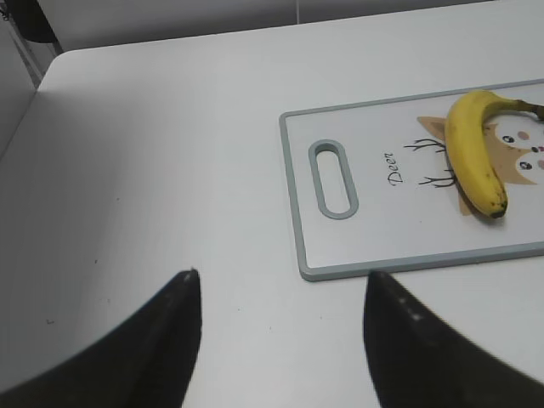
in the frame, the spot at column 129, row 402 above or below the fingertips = below
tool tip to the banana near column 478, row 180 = 32.4 centimeters
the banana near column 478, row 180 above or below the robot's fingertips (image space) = above
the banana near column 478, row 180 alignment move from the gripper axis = 18.2 centimeters right, 5.4 centimeters down
